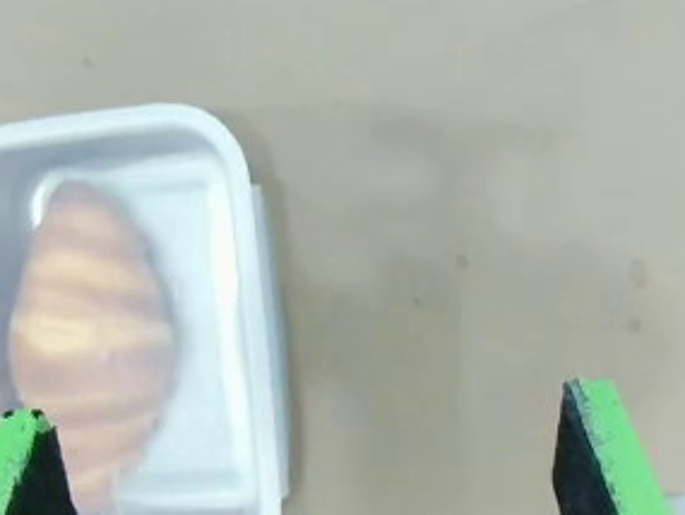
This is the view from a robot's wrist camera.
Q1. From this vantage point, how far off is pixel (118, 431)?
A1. About 14.2 in.

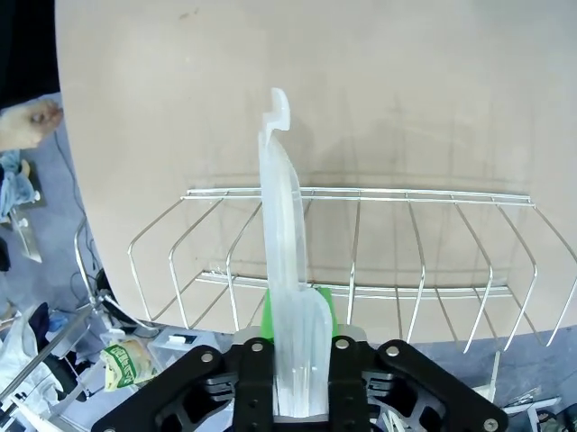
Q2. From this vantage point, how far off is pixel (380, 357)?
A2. About 3.8 in.

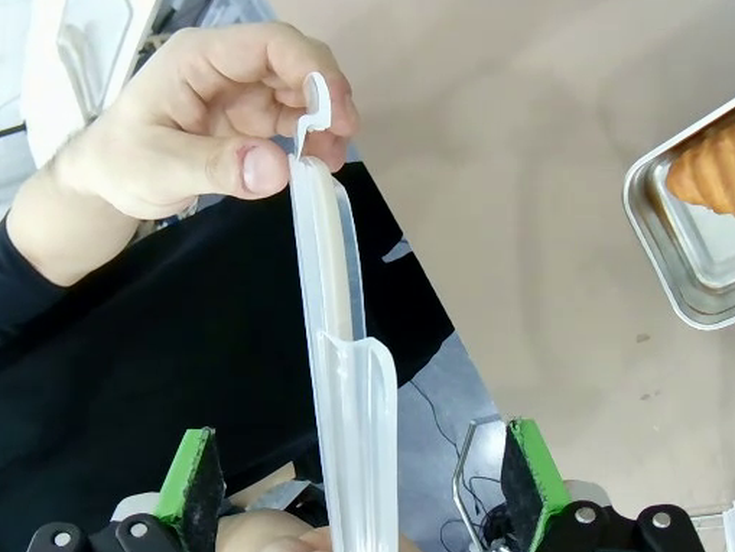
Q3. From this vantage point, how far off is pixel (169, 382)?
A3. About 19.3 in.

